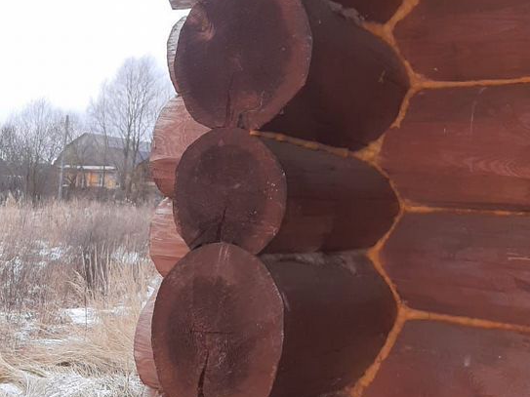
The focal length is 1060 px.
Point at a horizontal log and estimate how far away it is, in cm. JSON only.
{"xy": [265, 329], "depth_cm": 163.5}
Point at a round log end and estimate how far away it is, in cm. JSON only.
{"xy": [219, 331], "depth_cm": 166.5}
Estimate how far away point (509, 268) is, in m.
1.872
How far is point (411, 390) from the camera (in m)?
1.885
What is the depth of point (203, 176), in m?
1.736
